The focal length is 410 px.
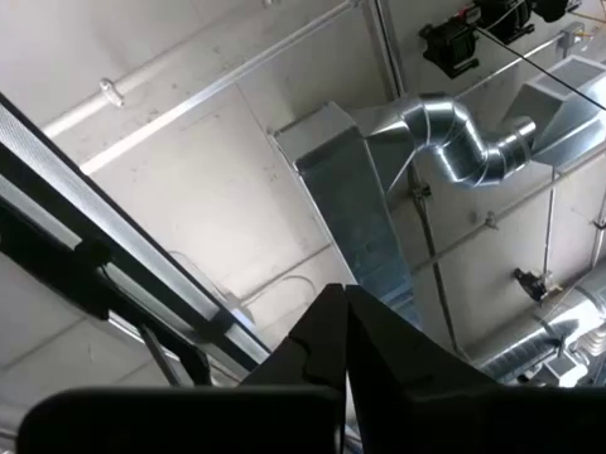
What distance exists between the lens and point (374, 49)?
7.383 feet

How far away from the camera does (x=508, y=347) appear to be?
4645 millimetres

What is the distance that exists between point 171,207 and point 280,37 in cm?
110.9

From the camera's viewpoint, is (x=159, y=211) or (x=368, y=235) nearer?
(x=159, y=211)

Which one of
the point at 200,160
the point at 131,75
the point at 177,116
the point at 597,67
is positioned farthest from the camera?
the point at 597,67

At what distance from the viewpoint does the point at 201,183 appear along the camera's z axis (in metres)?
2.362

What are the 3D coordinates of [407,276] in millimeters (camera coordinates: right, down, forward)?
(816, 391, 3217)

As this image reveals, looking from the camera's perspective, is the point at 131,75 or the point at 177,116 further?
the point at 177,116

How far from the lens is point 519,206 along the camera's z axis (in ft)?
11.593

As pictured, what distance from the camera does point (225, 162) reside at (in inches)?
92.00

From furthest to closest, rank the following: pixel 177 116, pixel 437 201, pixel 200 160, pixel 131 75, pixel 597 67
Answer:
pixel 437 201
pixel 597 67
pixel 200 160
pixel 177 116
pixel 131 75

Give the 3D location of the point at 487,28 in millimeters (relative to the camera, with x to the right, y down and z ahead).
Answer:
(1042, -1120, 2294)

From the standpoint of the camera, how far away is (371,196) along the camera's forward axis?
2546 millimetres

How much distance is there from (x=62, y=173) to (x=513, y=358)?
5012mm

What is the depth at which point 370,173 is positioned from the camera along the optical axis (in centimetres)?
243.3

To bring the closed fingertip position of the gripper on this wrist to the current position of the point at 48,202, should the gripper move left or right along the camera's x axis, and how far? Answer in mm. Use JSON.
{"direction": "left", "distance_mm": 701}

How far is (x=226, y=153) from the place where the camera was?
2.308 m

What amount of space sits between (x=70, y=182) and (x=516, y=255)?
12.934ft

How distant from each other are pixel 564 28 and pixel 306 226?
2.120 metres

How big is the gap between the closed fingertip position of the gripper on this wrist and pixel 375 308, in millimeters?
20

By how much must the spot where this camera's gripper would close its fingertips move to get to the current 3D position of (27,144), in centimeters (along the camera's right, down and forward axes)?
(-70.1, -22.6, 92.4)

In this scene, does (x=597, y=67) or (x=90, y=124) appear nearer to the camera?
(x=90, y=124)

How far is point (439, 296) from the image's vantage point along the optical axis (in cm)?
400.1

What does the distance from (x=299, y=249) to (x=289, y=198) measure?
455mm

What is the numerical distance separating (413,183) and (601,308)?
3116 millimetres

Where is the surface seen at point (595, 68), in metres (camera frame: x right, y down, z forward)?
(1.820, -0.986, 2.517)

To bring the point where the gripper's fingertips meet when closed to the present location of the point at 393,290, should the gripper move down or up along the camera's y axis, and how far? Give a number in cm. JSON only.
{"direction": "down", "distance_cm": 48.7}
